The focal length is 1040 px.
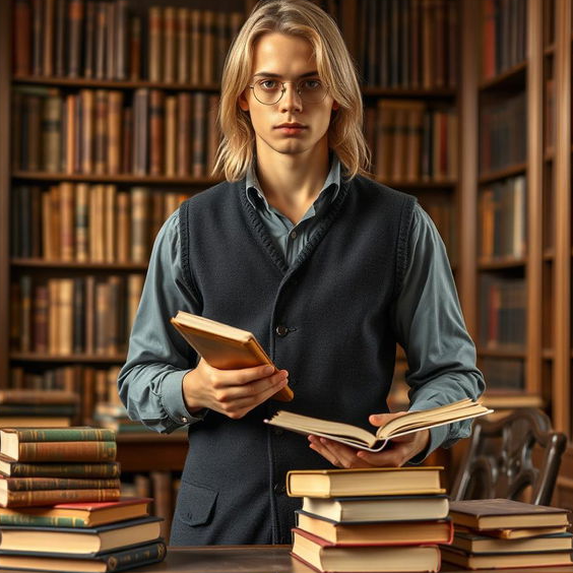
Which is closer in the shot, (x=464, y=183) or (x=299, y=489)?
(x=299, y=489)

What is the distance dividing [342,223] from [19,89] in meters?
3.18

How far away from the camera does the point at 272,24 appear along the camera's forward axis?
1696 mm

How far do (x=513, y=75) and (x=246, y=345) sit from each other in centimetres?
326

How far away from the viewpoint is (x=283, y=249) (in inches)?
68.7

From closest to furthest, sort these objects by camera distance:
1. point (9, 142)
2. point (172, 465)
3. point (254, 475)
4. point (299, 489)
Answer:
point (299, 489) → point (254, 475) → point (172, 465) → point (9, 142)

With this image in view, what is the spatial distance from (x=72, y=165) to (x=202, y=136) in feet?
1.89

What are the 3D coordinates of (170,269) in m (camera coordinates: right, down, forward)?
(-0.20, -0.03, 1.76)

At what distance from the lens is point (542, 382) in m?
3.89

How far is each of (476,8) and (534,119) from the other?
34.6 inches

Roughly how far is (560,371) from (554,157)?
777mm

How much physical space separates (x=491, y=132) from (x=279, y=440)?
3165 mm

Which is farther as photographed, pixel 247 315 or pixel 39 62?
pixel 39 62

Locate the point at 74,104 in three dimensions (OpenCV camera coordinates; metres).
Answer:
(-0.92, -0.79, 4.51)

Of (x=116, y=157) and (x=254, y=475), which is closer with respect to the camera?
(x=254, y=475)

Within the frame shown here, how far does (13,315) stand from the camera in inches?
178

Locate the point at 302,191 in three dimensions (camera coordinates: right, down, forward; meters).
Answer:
(0.03, -0.16, 1.78)

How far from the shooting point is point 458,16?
4.68m

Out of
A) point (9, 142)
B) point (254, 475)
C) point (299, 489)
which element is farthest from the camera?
point (9, 142)

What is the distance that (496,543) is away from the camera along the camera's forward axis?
1.32 meters

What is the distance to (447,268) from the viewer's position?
1729 mm

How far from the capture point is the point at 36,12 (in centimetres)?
449

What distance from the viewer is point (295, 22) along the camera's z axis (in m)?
1.68
